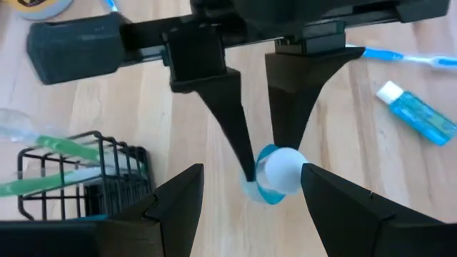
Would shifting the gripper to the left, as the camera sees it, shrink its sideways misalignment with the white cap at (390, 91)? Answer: no
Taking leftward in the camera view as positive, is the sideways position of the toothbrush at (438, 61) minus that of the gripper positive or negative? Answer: negative
